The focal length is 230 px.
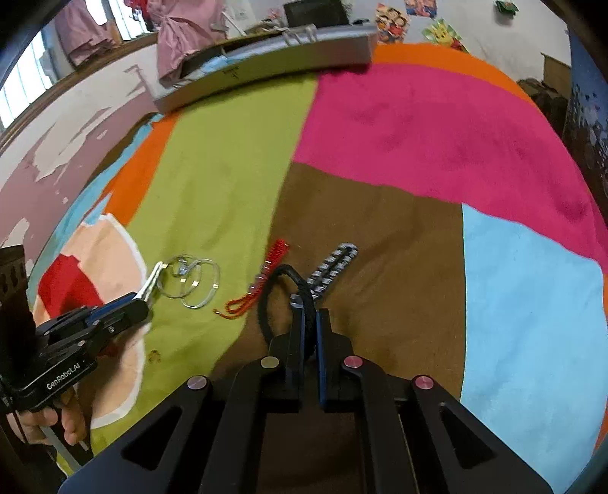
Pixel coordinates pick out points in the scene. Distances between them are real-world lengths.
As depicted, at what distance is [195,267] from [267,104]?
180 mm

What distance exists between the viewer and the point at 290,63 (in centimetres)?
18.9

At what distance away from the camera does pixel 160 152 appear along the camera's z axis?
0.846 feet

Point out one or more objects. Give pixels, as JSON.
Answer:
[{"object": "black cord bracelet", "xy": [263, 300]}]

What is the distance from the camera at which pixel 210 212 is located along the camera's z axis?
0.202m

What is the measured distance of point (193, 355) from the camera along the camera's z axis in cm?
13.7

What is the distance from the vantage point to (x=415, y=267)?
13.1 centimetres

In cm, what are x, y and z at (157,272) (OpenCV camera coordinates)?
(-12.8, 1.4, 17.2)

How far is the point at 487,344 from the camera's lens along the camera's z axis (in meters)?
0.092

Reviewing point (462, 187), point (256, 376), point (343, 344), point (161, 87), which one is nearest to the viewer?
point (256, 376)

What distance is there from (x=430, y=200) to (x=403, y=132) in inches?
2.62

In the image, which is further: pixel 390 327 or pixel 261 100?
pixel 261 100

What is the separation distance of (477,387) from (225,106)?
346mm

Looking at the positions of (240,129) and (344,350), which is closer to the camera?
(344,350)

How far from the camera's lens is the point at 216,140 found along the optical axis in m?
0.221

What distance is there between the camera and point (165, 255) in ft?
0.655

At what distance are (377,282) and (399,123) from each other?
0.456 ft

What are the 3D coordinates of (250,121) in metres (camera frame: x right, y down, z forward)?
(-0.058, -0.141, 0.210)
